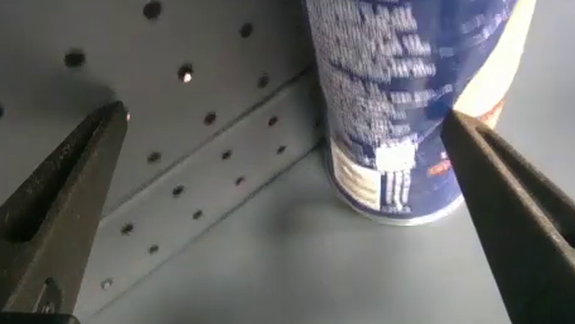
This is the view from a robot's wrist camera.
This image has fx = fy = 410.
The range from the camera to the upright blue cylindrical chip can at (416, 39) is 104 mm.
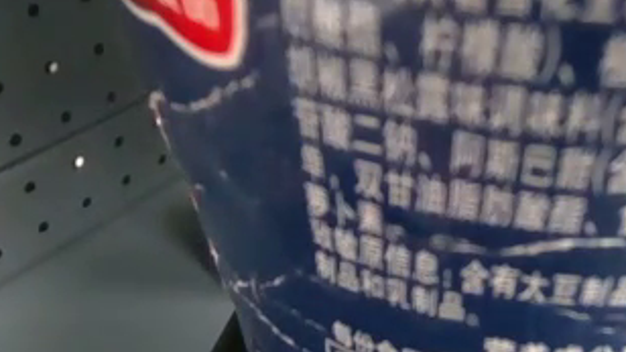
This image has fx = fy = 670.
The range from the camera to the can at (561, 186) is 36 mm.
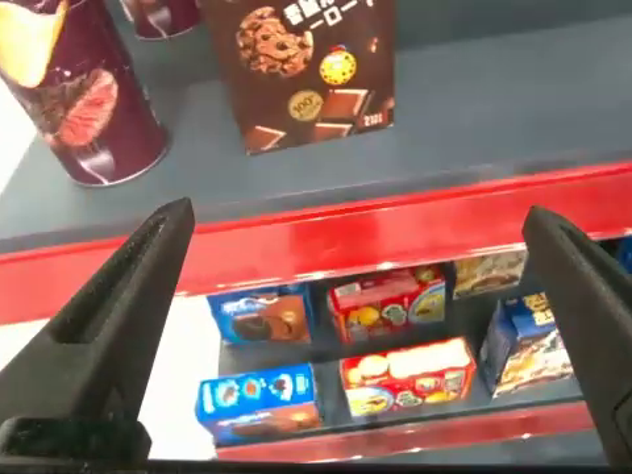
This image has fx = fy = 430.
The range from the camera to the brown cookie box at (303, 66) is 212 mm.
